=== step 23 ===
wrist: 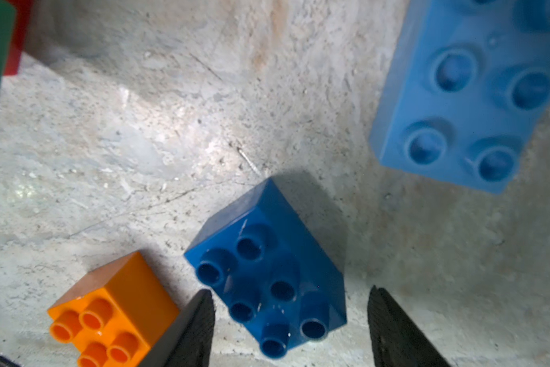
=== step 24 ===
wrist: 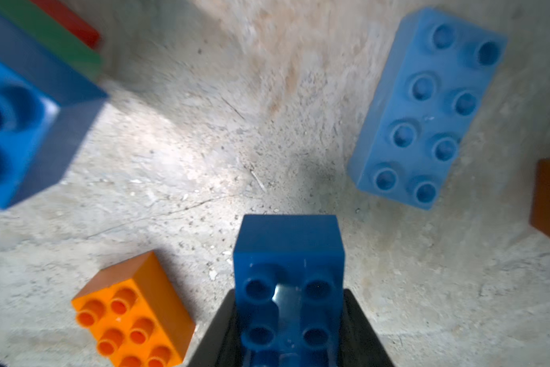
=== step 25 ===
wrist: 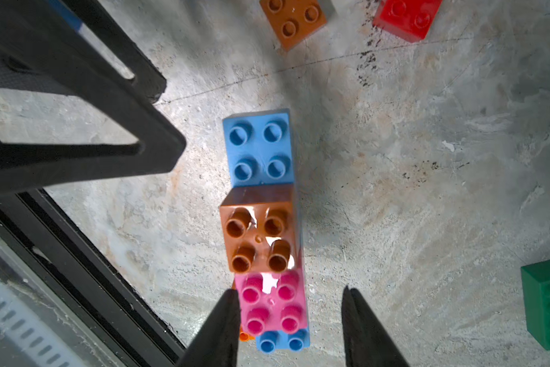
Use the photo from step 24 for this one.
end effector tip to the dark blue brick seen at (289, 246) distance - 0.031 m.
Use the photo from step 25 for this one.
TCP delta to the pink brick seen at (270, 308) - Left: 0.007 m, then down: 0.028 m, then forward: 0.018 m.
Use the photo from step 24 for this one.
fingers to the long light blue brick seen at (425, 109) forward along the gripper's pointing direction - 0.032 m.
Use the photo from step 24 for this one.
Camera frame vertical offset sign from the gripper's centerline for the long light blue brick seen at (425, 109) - Up.
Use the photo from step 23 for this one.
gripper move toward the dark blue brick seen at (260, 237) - Left: 0.007 m, then up: 0.033 m, then back: 0.004 m.
